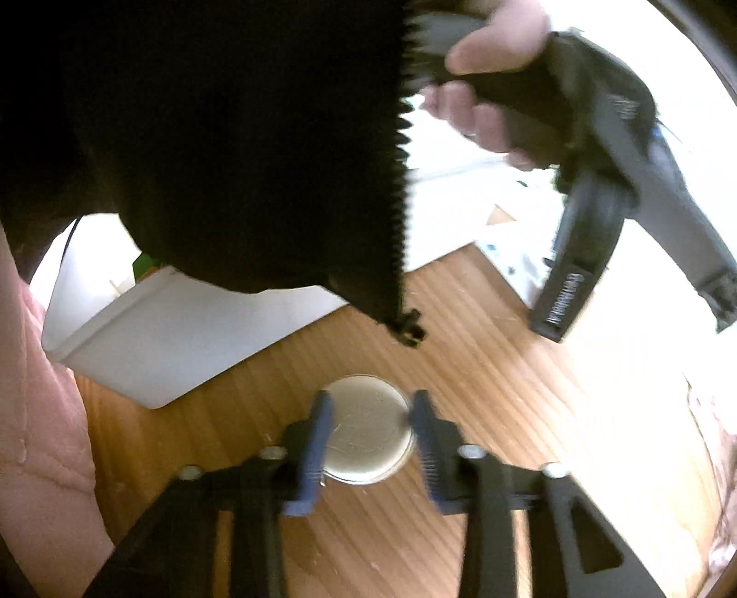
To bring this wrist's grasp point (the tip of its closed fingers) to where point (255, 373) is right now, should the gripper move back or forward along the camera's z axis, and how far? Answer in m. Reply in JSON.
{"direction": "forward", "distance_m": 0.034}

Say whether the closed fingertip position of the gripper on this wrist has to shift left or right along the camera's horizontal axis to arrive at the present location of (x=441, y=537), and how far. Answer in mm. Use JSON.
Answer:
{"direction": "right", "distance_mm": 34}

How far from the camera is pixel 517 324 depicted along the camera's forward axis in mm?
189

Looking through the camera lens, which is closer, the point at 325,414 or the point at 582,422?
the point at 325,414

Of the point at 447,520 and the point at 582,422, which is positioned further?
the point at 582,422

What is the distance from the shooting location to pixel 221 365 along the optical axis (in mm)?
157

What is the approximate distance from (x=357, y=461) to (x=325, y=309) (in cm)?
10.0

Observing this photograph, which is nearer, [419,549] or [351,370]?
[419,549]

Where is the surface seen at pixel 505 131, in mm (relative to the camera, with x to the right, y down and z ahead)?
(59, -86, 94)

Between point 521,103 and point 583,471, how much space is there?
0.688 feet

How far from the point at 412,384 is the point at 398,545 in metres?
0.09

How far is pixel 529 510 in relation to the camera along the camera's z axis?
0.199 ft

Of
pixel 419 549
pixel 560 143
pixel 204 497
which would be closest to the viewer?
pixel 204 497

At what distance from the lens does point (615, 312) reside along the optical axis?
0.20 meters

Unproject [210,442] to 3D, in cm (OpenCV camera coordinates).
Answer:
(-9.5, 6.8, 13.6)

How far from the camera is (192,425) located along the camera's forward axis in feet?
0.46

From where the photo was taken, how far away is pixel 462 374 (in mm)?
167

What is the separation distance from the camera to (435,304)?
0.641 ft

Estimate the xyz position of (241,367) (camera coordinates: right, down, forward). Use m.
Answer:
(-0.083, 0.027, 0.165)

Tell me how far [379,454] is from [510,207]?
0.29 m

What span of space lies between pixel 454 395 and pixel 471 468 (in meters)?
0.09

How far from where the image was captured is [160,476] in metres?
0.12

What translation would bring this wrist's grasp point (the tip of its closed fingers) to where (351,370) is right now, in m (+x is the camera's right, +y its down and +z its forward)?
(-0.014, -0.010, 0.037)

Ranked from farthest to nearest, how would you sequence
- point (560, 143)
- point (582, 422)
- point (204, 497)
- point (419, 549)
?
1. point (582, 422)
2. point (419, 549)
3. point (560, 143)
4. point (204, 497)

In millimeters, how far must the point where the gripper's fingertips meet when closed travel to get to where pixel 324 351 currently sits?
57

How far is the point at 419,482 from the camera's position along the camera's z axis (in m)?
0.13

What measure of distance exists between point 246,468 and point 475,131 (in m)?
0.16
